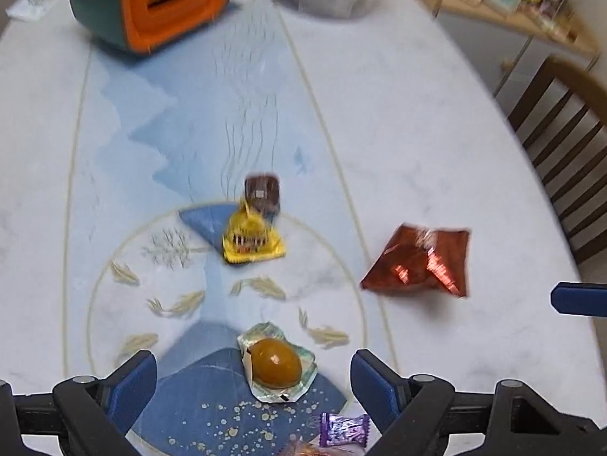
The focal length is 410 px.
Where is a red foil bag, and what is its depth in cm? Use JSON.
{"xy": [421, 262], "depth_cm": 33.0}
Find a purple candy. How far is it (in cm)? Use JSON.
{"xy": [344, 430], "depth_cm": 31.5}
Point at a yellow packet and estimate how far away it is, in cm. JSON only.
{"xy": [251, 238], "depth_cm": 35.9}
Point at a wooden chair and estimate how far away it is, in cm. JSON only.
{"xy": [584, 160], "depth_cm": 74.8}
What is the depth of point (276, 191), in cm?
38.6
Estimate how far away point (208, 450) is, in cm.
30.2
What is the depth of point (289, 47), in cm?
52.3
